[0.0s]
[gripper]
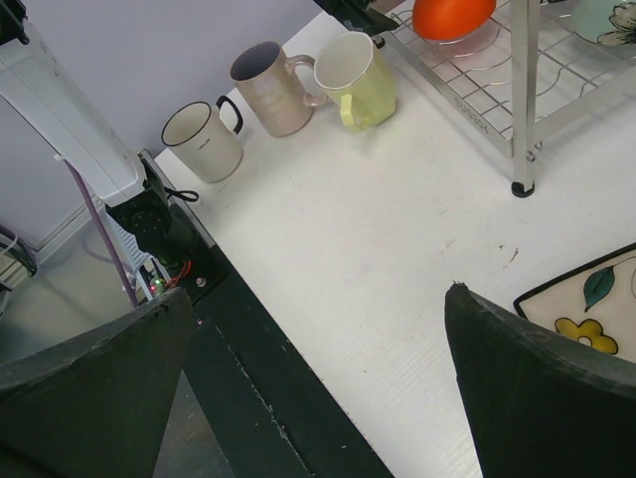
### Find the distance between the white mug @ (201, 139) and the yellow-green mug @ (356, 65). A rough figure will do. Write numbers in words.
ten inches

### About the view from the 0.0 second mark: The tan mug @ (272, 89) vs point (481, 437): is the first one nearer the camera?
nope

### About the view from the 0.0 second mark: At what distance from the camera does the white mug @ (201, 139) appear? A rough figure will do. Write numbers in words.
twenty-four inches

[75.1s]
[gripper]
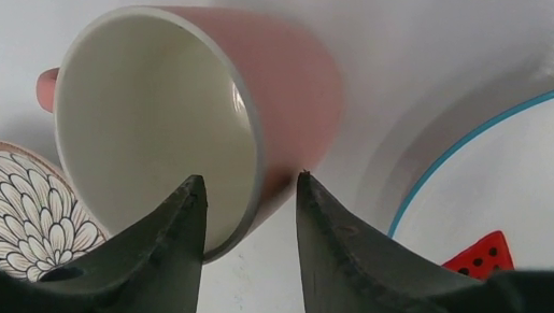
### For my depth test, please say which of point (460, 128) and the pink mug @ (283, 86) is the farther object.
point (460, 128)

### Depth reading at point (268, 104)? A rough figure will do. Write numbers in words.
five inches

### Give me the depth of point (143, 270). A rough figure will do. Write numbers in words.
three inches

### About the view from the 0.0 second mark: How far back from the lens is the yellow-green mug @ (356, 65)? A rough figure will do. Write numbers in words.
twenty-two inches

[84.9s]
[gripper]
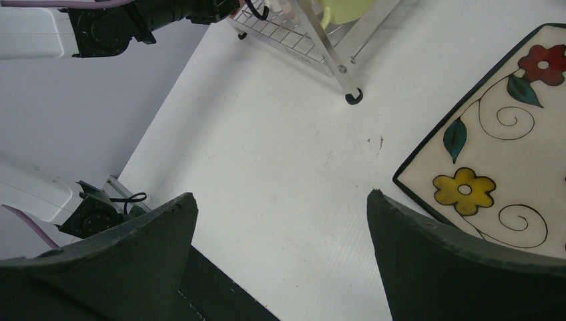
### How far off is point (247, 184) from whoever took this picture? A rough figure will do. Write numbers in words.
seventeen inches

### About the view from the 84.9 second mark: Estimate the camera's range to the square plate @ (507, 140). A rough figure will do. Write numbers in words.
ten inches

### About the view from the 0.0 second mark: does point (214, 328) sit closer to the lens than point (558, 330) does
nope

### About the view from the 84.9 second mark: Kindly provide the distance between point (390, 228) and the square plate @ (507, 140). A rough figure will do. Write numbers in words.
nine inches

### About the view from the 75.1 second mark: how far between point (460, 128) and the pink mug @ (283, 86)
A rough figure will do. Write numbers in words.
four inches

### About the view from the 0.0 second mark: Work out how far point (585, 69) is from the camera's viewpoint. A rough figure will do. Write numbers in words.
twenty inches

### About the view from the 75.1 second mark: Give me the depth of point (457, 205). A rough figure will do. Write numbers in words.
eight inches

